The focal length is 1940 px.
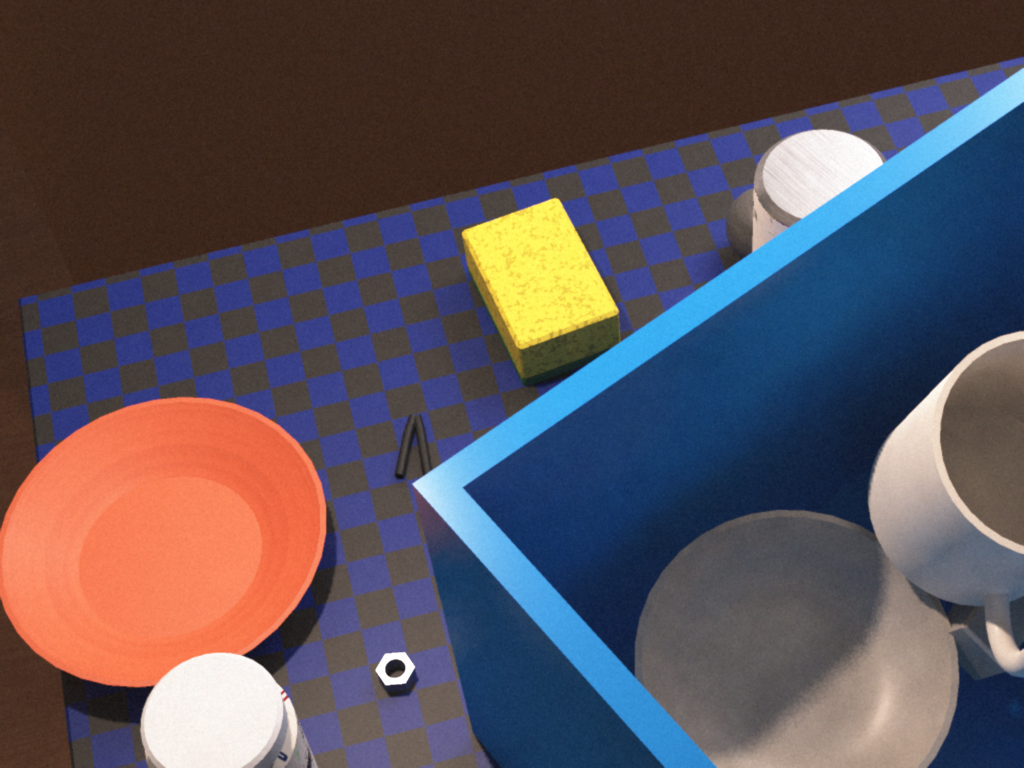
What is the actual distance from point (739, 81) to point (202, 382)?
1.721ft

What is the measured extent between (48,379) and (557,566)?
0.364 metres

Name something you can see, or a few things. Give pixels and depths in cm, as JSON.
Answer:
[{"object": "plate", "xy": [161, 540], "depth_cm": 98.2}, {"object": "sponge", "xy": [541, 291], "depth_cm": 101.1}]

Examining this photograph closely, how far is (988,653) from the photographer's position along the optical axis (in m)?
0.808

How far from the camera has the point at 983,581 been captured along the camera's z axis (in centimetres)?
76.9

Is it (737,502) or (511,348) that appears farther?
(511,348)

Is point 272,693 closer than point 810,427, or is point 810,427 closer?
point 272,693

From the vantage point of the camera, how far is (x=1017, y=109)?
32.09 inches

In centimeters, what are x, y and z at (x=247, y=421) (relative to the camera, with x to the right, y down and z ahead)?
(-13.6, 1.9, 99.8)

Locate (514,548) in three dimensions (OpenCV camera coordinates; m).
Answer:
(0.001, 0.060, 0.711)

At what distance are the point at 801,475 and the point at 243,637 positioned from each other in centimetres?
27.7

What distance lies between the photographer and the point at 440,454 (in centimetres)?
100.2

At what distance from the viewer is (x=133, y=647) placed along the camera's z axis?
37.15 inches

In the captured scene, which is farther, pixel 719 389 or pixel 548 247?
pixel 548 247

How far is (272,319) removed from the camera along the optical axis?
3.485 ft

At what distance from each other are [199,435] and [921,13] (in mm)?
654

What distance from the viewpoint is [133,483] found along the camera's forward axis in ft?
3.287

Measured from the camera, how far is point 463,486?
0.729m
